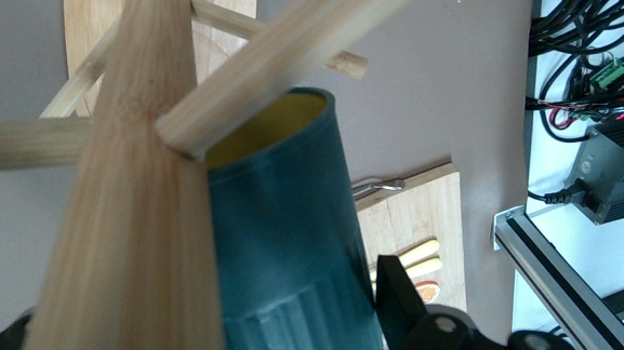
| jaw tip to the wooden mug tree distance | 10.5 cm. |
